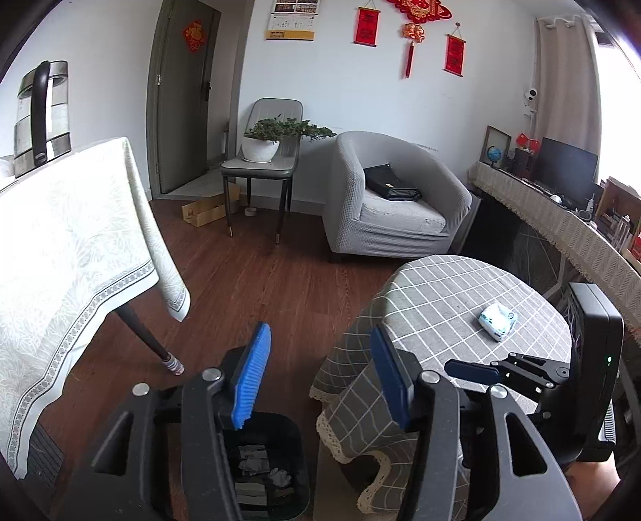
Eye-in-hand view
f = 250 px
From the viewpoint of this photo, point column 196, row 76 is 5.5 feet away.
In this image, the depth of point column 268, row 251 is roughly 4.4 feet.
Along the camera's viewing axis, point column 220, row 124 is 7.3 feet out.
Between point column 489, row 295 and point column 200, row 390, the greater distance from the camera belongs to point column 489, row 295.
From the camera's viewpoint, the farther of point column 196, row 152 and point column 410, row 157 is point column 196, row 152.
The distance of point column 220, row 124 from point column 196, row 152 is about 1.4 feet.
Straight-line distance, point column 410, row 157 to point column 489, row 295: 4.1 feet.
